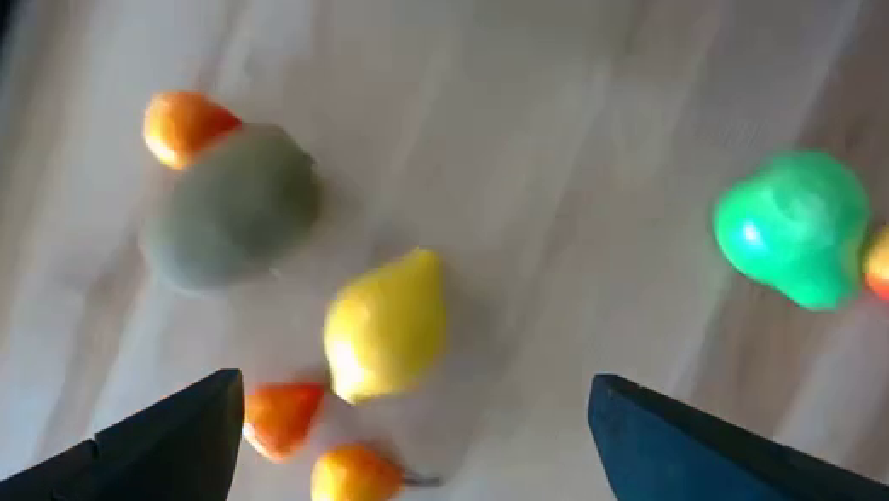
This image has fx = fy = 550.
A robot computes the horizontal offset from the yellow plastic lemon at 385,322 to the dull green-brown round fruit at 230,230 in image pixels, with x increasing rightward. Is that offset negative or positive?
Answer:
negative
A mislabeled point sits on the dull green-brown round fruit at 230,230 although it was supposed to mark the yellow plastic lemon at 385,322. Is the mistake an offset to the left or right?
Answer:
left
